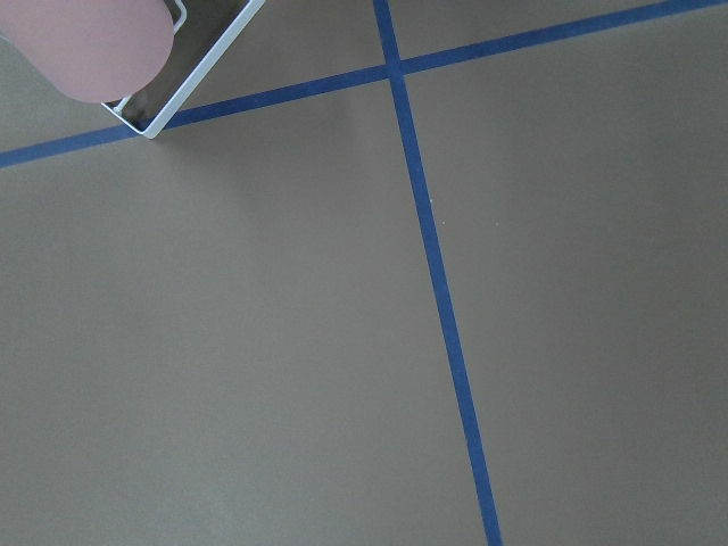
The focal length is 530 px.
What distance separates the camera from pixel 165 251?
14.24 inches

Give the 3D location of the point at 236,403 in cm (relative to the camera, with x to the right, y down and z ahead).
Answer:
(-8.8, 8.7, 36.4)

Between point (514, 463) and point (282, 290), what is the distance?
0.197m

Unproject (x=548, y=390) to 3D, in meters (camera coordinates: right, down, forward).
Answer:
(0.124, 0.077, 0.357)

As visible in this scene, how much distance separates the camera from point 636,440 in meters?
0.356

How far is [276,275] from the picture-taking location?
36.0 cm

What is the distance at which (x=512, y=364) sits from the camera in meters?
0.357

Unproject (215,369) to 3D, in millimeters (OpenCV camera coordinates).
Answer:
(-102, 64, 363)

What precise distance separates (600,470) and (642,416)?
46 millimetres

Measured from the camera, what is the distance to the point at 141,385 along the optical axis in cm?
36.5

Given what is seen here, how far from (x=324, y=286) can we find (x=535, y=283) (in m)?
0.142

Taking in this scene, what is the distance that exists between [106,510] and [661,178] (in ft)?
1.447

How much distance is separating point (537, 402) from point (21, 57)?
42.4 centimetres

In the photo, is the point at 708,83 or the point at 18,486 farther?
the point at 18,486

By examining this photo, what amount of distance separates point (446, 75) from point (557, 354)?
0.659 ft

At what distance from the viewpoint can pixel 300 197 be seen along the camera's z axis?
358 mm

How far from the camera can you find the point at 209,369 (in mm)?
363

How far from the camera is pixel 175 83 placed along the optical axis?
356mm

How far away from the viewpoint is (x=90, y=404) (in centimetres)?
36.6
